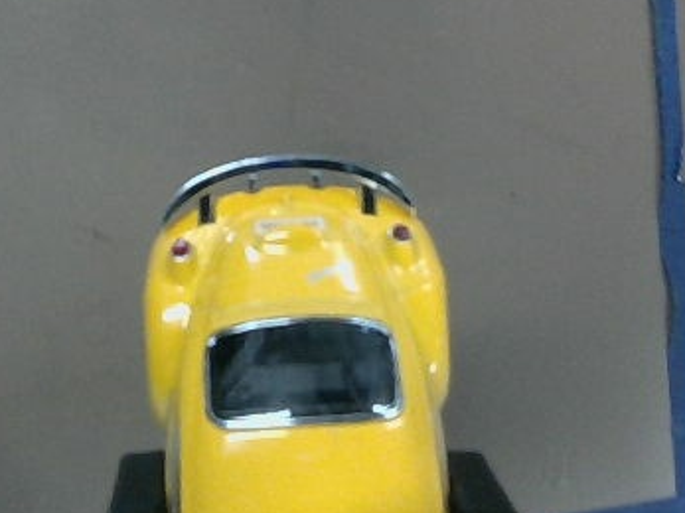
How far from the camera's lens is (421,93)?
0.885ft

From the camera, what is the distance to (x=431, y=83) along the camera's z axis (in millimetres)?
270

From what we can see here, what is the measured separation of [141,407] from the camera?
0.890ft

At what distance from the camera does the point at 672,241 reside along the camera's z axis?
294 millimetres

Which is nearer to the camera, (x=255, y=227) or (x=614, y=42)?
(x=255, y=227)

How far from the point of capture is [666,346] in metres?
0.301

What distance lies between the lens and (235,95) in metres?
0.259

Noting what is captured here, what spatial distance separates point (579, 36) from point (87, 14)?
5.64 inches

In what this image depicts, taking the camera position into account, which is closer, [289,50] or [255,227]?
[255,227]

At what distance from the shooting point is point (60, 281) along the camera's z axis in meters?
0.259

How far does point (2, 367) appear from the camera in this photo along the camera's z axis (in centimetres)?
26.1

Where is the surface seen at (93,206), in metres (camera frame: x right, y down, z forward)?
(-0.071, -0.014, 0.257)

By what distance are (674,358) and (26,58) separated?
21.6 cm

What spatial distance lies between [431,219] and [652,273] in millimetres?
72

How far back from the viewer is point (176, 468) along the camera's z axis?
14.1 cm

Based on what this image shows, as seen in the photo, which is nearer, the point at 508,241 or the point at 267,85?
the point at 267,85

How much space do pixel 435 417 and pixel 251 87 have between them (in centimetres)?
13.8

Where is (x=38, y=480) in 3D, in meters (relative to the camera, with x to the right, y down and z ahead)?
(-0.090, 0.066, 0.269)

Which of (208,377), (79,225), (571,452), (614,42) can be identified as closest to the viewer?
(208,377)

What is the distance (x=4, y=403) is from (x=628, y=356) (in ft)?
0.621

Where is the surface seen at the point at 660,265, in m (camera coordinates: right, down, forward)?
(0.096, 0.002, 0.295)

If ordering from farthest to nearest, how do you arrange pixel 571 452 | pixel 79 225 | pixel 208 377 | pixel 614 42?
1. pixel 571 452
2. pixel 614 42
3. pixel 79 225
4. pixel 208 377

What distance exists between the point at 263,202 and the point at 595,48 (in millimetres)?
159
